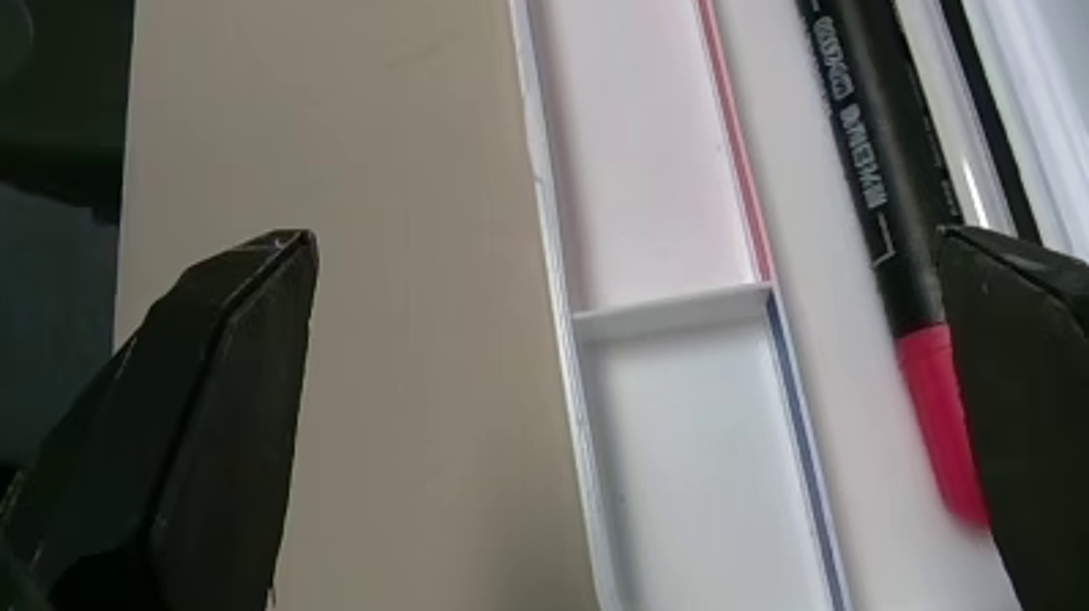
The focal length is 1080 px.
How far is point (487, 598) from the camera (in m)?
0.182
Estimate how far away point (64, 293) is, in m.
0.972
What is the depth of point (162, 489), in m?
0.078
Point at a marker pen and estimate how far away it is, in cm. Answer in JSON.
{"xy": [882, 186], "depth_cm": 19.5}
